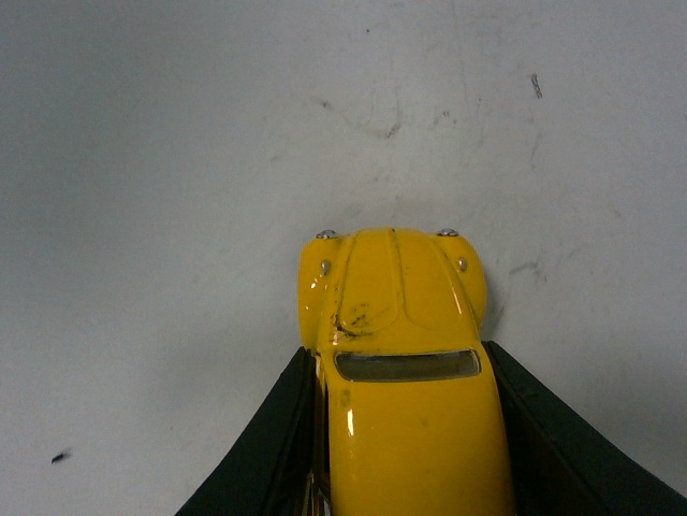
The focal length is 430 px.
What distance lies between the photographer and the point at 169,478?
10.4cm

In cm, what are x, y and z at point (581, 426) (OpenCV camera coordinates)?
(4.0, 2.7, 7.1)

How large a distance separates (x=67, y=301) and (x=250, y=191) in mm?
58

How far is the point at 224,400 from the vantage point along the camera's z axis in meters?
0.11

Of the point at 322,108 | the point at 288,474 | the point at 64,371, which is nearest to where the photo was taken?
the point at 288,474

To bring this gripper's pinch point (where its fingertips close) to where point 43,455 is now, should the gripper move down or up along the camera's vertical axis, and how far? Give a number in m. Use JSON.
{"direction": "down", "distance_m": 0.025}

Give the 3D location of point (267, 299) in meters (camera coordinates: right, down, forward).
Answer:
(-0.021, 0.010, 0.116)

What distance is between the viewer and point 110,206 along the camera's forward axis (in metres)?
0.12

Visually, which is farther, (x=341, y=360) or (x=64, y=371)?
(x=64, y=371)

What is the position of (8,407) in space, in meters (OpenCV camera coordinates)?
(-0.085, 0.037, 0.107)

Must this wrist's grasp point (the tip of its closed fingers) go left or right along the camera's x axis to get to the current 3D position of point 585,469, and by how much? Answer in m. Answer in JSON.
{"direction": "right", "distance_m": 0.028}

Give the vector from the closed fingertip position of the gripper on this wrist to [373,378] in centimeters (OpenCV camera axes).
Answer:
(-0.2, -0.1, -2.1)

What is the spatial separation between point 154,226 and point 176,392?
47 millimetres

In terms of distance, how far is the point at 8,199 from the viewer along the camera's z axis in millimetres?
122

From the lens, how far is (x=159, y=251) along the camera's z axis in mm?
119

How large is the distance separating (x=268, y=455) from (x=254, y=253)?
0.200ft

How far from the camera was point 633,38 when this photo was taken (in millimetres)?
144

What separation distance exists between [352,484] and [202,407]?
0.174 ft

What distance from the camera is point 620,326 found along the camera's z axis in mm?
119

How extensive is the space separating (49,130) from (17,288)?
0.159ft

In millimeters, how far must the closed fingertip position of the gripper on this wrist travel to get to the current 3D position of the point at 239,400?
38

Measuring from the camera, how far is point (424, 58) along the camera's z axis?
13.9 centimetres

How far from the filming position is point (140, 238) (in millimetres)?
120

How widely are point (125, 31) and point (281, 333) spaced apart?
4.37 inches

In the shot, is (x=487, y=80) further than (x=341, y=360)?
Yes

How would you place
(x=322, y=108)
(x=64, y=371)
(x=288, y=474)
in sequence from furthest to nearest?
1. (x=322, y=108)
2. (x=64, y=371)
3. (x=288, y=474)

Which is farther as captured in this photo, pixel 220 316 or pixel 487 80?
pixel 487 80
